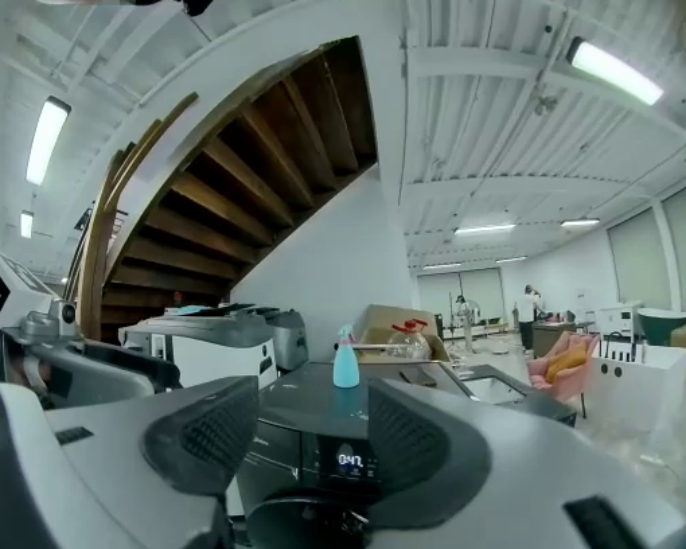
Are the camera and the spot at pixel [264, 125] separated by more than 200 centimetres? no
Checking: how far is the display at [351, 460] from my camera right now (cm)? 30.1 centimetres
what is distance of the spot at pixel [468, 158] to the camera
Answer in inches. 82.0 inches
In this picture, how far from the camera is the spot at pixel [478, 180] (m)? 2.503 metres
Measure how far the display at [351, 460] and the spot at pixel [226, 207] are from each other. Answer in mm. 1597 millimetres
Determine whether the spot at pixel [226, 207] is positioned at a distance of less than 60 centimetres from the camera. no
